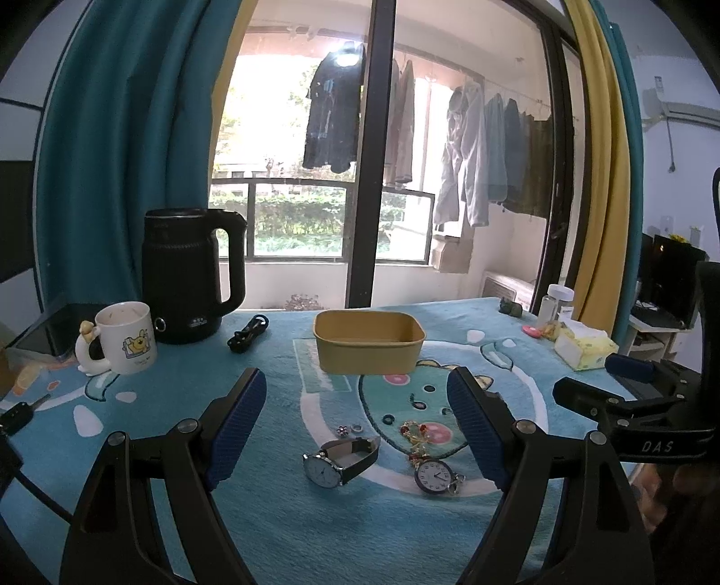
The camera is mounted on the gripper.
nearer of the surface at (425,202) and the white mug	the white mug
camera depth of the surface at (264,133)	1234 mm
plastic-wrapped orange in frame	no
black kettle position in the image	(191,275)
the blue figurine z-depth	no blue figurine in this image
the surface at (139,256) distance to camera	455 mm
